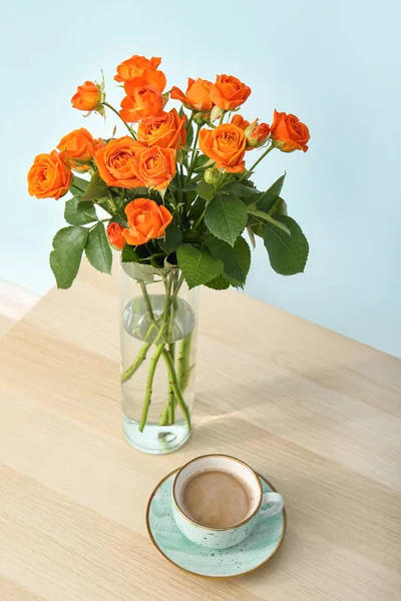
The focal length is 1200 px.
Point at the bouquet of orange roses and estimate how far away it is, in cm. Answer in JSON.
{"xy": [169, 194], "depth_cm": 126.6}
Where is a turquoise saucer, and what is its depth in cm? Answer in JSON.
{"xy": [205, 555], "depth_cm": 134.6}
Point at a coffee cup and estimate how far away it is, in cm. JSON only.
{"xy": [220, 501], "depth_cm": 134.9}
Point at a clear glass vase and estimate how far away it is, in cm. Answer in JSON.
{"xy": [156, 357], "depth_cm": 139.3}
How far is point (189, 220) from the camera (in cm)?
129.1
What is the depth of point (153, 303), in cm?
136.1
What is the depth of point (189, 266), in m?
1.229
